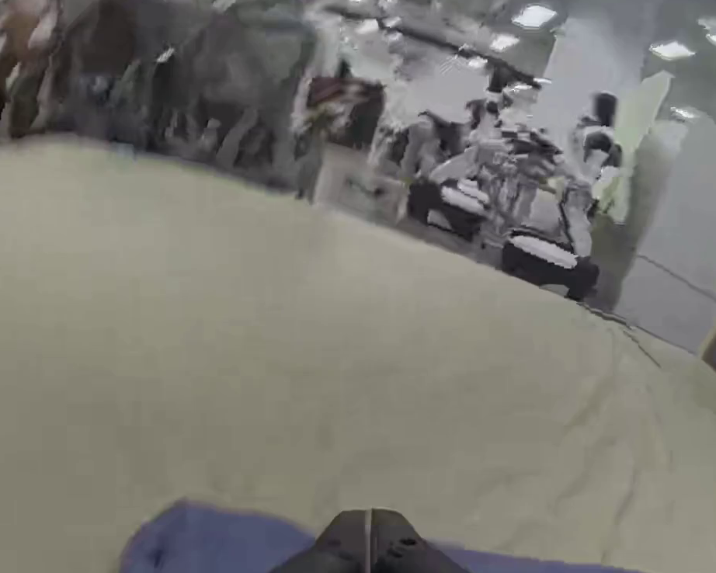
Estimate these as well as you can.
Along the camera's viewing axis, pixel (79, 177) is 2.4 feet out.
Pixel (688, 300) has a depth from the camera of 9.3 feet.
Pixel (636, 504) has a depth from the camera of 1.2 feet.
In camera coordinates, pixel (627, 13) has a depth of 15.1 feet.
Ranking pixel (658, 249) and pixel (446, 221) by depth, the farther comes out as pixel (446, 221).
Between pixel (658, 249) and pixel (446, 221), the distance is 5.9 feet.
